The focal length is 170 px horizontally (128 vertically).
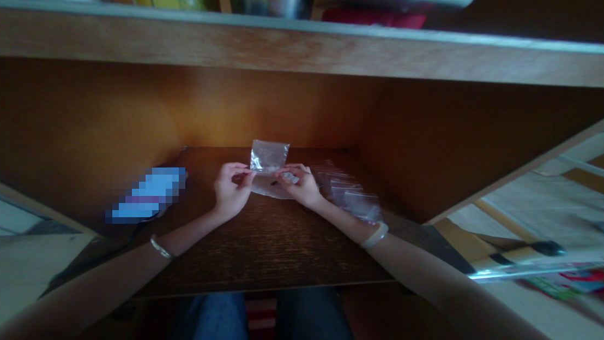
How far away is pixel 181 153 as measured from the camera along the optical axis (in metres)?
0.49

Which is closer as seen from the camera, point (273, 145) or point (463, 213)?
point (273, 145)

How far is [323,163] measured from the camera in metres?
0.53

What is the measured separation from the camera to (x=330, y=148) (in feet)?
2.01

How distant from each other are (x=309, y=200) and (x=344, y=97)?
0.38 m

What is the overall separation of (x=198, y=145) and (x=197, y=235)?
0.38 metres

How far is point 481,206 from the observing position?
466 mm

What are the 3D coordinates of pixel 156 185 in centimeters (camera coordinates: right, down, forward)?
(-28.6, 4.2, 31.4)

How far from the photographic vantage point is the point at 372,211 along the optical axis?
0.38 m

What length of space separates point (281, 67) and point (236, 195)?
0.856 feet

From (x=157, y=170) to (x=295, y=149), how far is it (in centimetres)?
40.7

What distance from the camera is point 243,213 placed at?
13.38 inches

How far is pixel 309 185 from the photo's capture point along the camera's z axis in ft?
1.11

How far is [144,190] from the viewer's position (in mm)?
293

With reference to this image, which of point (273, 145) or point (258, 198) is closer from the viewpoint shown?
point (273, 145)

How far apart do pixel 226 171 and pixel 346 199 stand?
0.860ft

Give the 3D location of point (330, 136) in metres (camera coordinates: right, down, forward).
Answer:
(0.088, -0.144, 0.569)

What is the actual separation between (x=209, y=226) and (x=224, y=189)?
79 millimetres

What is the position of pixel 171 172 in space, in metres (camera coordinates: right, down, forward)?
(-0.283, 0.008, 0.349)

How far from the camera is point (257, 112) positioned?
0.47m

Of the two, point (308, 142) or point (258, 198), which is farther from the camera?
point (308, 142)
